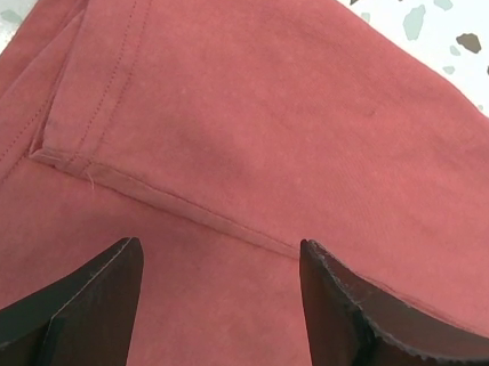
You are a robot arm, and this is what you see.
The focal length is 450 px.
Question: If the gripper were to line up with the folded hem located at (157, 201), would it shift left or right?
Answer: Left.

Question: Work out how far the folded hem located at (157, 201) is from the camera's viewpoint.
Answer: 19.6 centimeters.

